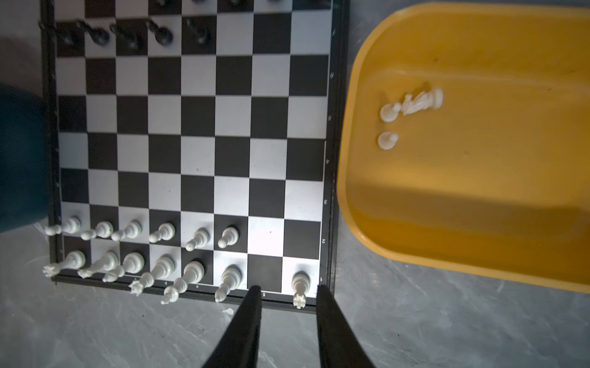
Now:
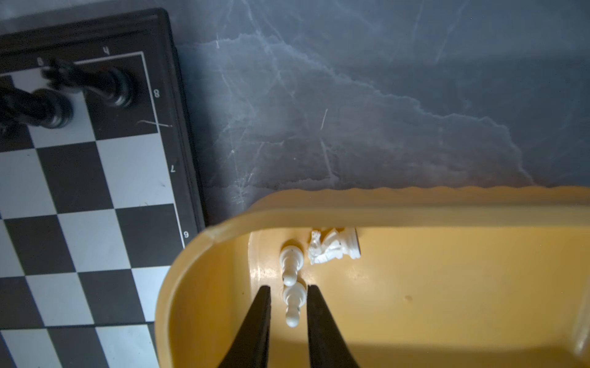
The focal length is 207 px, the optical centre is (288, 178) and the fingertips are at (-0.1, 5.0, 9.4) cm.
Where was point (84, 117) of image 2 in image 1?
out of view
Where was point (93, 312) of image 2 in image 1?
[252, 127]
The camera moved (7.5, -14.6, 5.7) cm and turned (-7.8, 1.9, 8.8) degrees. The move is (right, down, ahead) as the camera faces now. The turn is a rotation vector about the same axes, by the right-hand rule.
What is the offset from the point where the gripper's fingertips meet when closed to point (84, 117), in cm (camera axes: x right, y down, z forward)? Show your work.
In image 1: out of view, so can't triangulate
Estimated depth ≈ 10.7 cm
Right of the camera ≈ -10.5 cm
Down from the camera ≈ -2.9 cm
From the fingertips = (right, down, depth) - fingertips = (-10.5, -2.9, 10.7) - (-0.1, 5.0, 9.4) = (-10.4, -7.9, 1.3) cm
Between the fingers? no
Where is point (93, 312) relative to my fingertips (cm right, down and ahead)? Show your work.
In image 1: (252, 127)
Lens distortion: small
Without the rotation = (252, 127) rotated by (7.8, -1.9, -8.8) degrees = (233, 103)
Parallax in y = 103 - 312 = -209 px
Pixels from centre = 103 - 178 = -75 px
Depth = (focal length × move down - pixels from centre × move ahead) / parallax = (207 × (-14.6) - (-75) × 5.7) / (-209) = (-3022.2 - (-427.5)) / (-209) = -2594.7 / (-209) = 12.4 cm
Right of the camera ≈ -11.7 cm
Down from the camera ≈ 7.5 cm
From the fingertips = (right, down, depth) - fingertips = (-11.7, 7.5, 12.4) - (-0.1, 5.0, 9.4) = (-11.6, 2.5, 3.0) cm
Between the fingers? no
